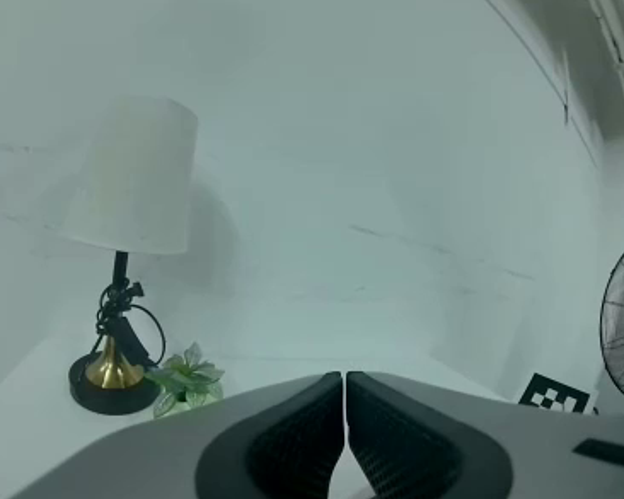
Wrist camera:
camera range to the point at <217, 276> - 0.46 m
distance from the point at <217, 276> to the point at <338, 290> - 0.25 m
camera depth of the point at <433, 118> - 0.60 m
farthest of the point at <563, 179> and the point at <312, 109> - the point at <563, 179>
